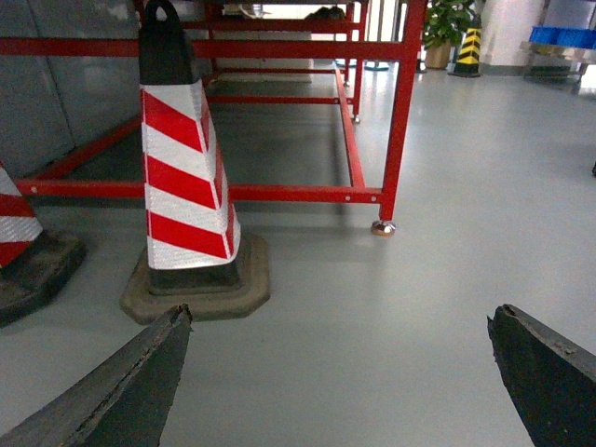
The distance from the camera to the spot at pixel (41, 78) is 145 centimeters.
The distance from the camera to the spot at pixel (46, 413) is 7 centimeters.
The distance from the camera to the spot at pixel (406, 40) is 91 centimeters.
